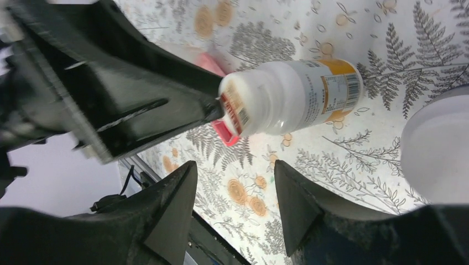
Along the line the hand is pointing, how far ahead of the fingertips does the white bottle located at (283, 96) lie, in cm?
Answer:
2.5 centimetres
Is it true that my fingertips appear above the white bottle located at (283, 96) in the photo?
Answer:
no
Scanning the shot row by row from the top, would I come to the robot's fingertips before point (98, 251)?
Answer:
yes
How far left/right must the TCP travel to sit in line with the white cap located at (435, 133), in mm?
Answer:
81 millimetres right
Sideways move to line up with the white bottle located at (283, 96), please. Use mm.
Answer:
28 millimetres right
